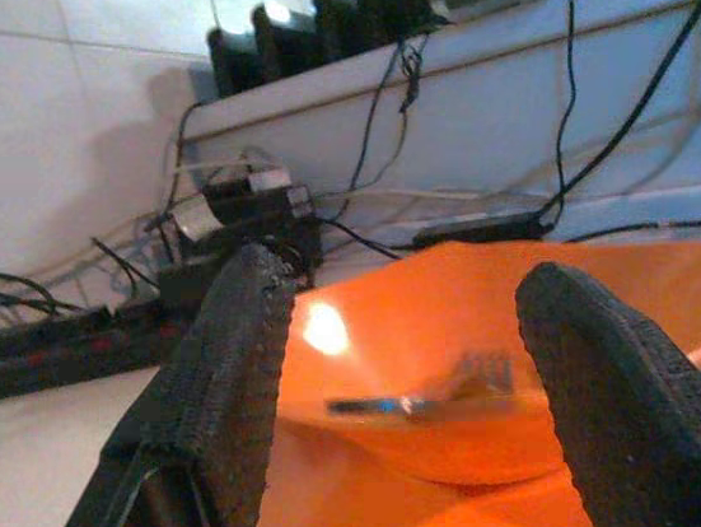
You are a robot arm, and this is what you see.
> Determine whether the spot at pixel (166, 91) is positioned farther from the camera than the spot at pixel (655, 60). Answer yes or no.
yes
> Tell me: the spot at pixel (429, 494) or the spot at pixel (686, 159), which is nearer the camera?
spot at pixel (429, 494)
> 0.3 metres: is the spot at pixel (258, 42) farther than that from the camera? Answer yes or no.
yes
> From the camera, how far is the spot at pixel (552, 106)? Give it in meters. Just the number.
0.495
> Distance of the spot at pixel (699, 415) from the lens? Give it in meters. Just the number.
0.059
